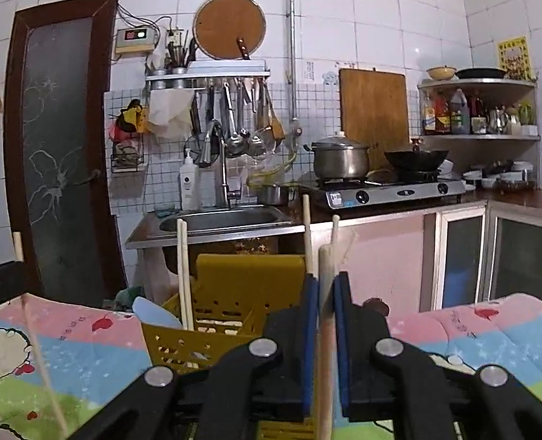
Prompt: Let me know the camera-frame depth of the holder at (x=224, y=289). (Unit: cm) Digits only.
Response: 31.5

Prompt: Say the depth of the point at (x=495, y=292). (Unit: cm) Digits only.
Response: 137.1

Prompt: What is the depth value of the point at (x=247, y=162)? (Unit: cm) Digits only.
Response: 161.3

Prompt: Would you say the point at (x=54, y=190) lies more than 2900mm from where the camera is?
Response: No

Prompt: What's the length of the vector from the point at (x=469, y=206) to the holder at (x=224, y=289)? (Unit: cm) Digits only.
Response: 138.9

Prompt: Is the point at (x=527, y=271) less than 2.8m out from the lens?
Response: Yes

